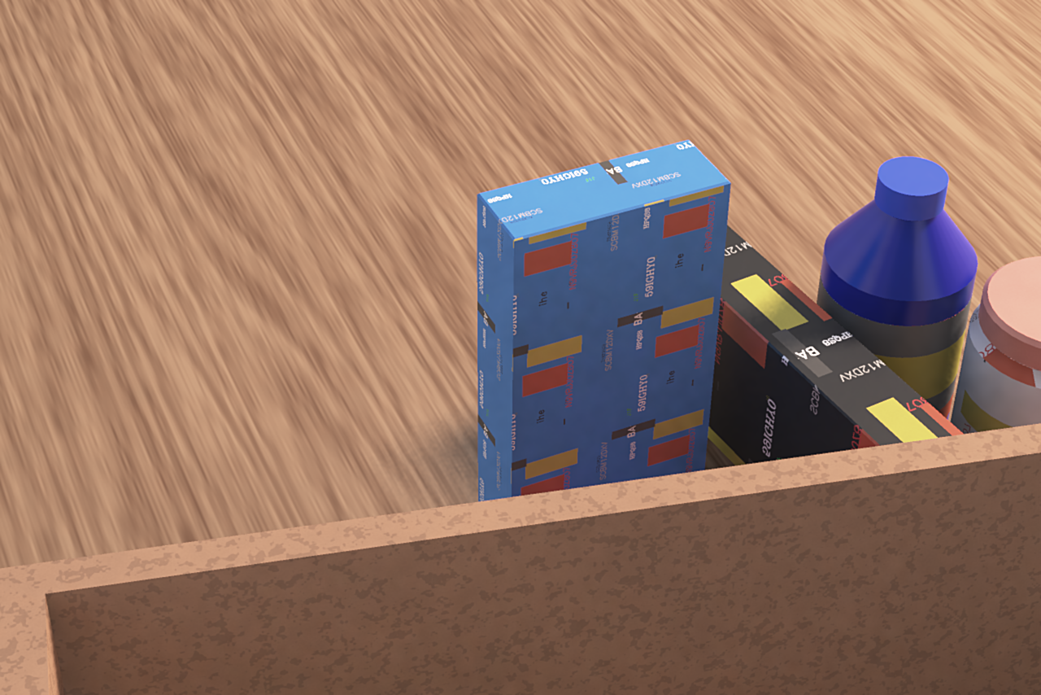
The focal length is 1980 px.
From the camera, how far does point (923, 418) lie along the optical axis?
0.81 m

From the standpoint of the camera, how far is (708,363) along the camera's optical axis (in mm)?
842

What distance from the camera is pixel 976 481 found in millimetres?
663

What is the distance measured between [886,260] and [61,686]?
403 mm

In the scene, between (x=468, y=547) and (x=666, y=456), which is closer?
(x=468, y=547)

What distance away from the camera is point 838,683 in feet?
2.34

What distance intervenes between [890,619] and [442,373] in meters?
0.32

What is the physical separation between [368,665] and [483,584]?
49 mm

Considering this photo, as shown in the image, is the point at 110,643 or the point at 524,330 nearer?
the point at 110,643

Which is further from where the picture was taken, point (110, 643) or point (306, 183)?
point (306, 183)

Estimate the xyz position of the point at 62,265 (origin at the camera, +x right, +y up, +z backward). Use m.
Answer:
(-0.236, 0.042, -1.022)

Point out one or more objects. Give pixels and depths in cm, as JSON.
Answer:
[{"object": "box", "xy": [598, 322], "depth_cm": 79.9}]

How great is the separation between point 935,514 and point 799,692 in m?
0.09

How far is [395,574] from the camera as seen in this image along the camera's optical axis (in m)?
0.63

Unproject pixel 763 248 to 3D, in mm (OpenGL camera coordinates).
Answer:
(127, 52, -1040)

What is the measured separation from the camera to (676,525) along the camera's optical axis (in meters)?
0.65

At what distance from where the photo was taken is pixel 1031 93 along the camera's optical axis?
116.3 centimetres

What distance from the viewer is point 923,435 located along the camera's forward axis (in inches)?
31.51
